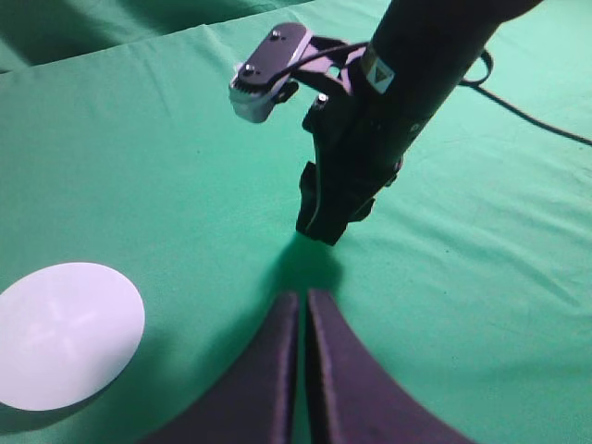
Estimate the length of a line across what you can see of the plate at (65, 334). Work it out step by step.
True span ~ 11.8 cm
Edge pixels: (72, 263), (72, 409)
Span in pixels = 409 - 263 = 146 px
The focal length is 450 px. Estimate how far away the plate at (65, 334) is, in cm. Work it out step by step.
Distance from the camera = focal length * true span / span in pixels = 450 * 11.8 / 146 = 36.4 cm
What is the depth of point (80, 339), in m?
0.35
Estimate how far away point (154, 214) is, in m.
0.43
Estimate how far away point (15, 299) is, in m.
0.36
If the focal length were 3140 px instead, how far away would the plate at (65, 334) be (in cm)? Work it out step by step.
Distance from the camera = focal length * true span / span in pixels = 3140 * 11.8 / 146 = 253.8 cm
